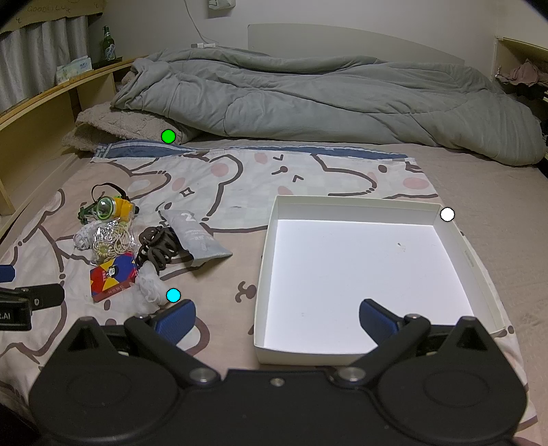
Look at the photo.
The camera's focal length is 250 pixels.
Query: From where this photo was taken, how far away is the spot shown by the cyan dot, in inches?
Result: roughly 13.0in
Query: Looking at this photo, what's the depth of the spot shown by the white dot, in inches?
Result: roughly 15.1in
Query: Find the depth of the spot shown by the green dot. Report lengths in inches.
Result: roughly 28.0in
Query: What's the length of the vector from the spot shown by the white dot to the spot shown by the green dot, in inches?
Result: roughly 30.9in
